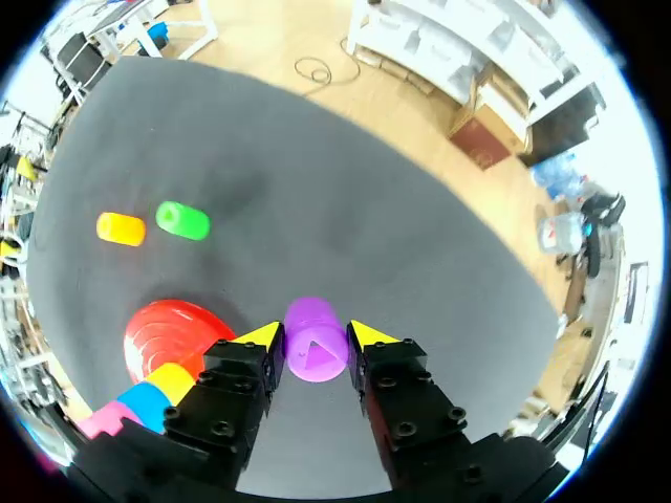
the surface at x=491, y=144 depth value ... 0.81 m
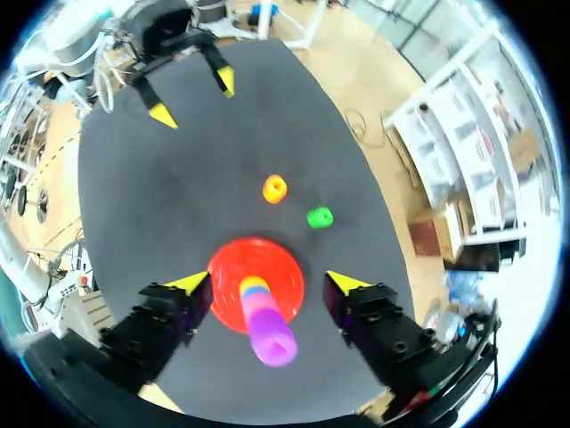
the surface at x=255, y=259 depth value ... 0.30 m
